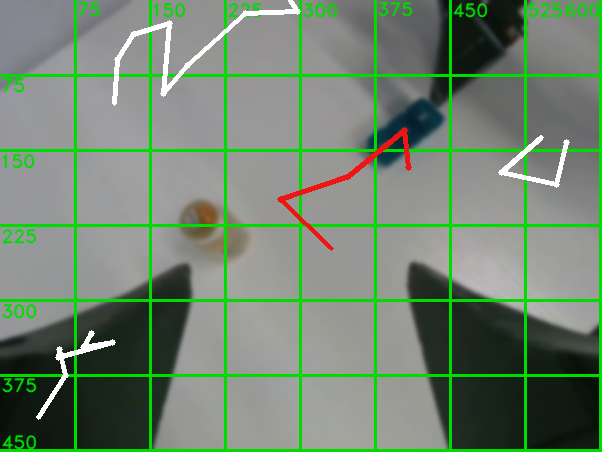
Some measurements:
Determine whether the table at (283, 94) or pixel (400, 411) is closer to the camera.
pixel (400, 411)
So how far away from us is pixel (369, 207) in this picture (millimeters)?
420 millimeters
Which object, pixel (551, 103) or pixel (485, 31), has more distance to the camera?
pixel (551, 103)
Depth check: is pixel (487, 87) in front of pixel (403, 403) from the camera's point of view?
nope
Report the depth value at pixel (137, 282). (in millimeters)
426 millimeters
